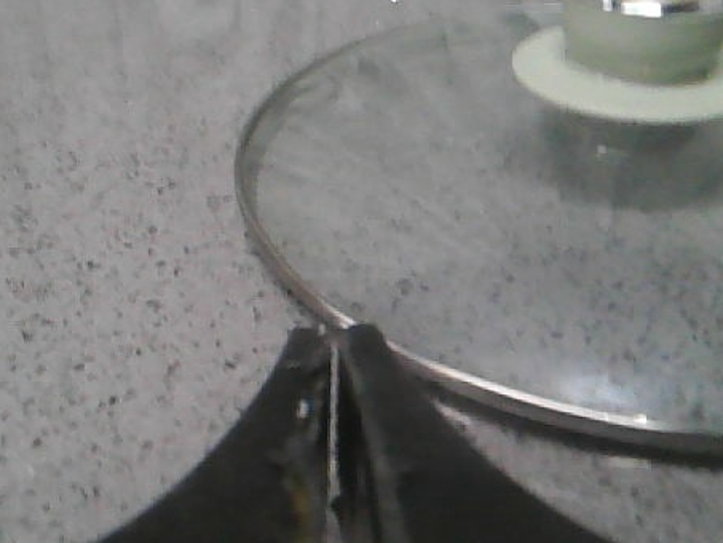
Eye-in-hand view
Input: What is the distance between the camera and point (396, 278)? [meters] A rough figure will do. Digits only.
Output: 0.22
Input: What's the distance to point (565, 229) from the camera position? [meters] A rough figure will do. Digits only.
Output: 0.23
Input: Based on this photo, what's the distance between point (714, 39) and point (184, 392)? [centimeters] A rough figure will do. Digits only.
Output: 17
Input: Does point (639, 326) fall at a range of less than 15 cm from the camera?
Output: no
